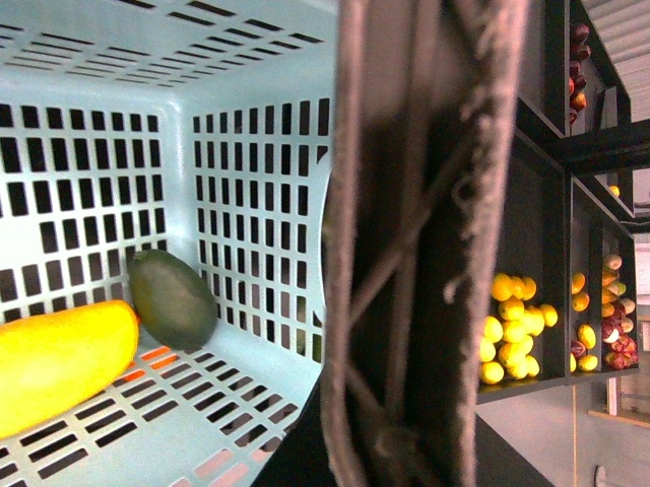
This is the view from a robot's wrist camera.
How far does point column 75, row 84 lie from the point of view of this shot? Round it. Don't use digits. Nineteen centimetres.
